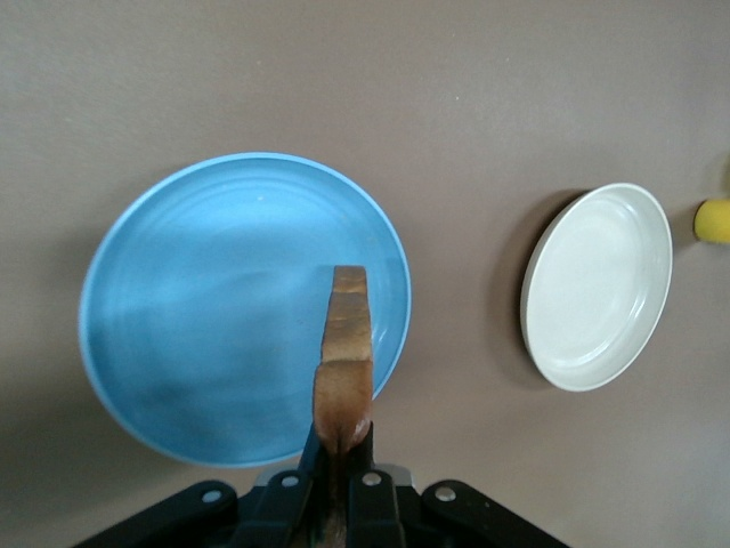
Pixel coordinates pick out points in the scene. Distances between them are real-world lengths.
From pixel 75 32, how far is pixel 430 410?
1.141ft

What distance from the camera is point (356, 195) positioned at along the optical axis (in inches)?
11.08

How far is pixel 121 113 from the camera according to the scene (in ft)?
0.774

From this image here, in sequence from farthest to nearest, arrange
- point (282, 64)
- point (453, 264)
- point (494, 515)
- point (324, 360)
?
point (453, 264) → point (282, 64) → point (324, 360) → point (494, 515)

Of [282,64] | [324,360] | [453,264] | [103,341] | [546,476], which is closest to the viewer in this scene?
[324,360]

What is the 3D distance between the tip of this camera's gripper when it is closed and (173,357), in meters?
0.145

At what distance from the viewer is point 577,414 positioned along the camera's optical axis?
0.474 m

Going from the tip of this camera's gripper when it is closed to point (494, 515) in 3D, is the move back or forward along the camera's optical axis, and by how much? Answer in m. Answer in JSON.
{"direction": "back", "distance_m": 0.063}

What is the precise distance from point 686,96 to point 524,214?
0.234 metres

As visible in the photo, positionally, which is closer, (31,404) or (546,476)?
(31,404)

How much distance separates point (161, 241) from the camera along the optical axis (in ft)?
0.803

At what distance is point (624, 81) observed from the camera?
398 millimetres

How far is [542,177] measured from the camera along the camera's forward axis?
379mm

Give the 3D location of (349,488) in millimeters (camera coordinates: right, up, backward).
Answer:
(-5, -54, -114)

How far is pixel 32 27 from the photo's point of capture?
0.213m

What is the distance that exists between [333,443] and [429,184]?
237 mm

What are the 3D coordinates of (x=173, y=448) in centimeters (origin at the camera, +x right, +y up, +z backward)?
(-11.6, -10.0, -26.1)

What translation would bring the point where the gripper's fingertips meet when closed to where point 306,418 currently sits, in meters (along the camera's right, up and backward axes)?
(-0.033, -0.034, -0.141)

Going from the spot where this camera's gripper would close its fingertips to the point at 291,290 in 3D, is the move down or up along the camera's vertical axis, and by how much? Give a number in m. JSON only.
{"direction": "up", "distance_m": 0.055}

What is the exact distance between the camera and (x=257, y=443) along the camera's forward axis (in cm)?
29.0

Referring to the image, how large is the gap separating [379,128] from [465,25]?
10.2cm

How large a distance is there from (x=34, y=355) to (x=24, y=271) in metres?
0.047

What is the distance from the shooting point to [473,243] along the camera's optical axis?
14.21 inches

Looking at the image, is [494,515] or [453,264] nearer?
[494,515]

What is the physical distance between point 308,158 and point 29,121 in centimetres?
14.7

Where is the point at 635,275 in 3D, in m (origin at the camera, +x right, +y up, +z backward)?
(0.276, 0.004, -0.454)

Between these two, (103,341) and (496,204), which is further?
(496,204)
